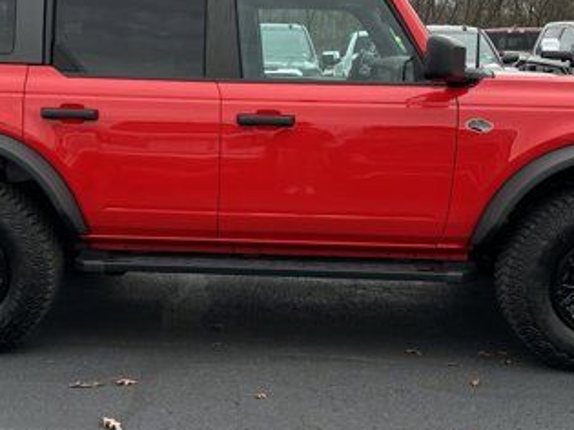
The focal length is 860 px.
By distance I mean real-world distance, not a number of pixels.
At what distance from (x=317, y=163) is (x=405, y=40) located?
0.75 meters

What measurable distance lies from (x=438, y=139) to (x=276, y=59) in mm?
885

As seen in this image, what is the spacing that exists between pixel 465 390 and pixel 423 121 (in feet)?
4.25

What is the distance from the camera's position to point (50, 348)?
4533mm

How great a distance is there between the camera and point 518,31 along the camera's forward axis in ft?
94.5

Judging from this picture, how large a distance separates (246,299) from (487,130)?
199cm

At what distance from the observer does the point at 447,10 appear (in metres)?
41.6

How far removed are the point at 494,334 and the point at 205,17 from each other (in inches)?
94.0

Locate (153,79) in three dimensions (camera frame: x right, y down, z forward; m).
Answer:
(-0.66, -0.67, 4.24)

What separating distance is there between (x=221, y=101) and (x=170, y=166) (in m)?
0.41

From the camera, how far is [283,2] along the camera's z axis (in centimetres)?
432

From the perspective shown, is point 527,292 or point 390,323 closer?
point 527,292

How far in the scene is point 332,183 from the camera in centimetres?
424

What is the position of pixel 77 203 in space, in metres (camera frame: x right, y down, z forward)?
(-1.05, -0.06, 4.29)

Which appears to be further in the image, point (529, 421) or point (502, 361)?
point (502, 361)

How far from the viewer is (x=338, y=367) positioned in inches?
171

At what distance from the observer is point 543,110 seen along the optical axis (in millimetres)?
4217

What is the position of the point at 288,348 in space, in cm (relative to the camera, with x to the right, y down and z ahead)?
(1, 71, 460)

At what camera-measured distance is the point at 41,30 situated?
4.24 m

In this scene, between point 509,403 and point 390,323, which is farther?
point 390,323

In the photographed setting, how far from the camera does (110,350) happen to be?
4.53 metres
